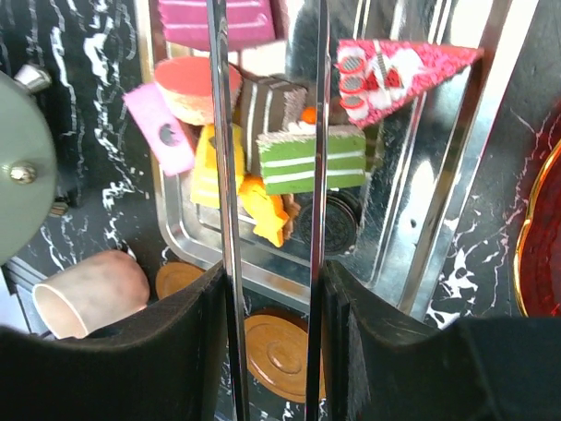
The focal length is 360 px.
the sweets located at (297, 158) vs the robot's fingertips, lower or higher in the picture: higher
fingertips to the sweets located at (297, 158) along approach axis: 0.09 meters
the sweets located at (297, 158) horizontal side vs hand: right
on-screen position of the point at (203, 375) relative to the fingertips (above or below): below
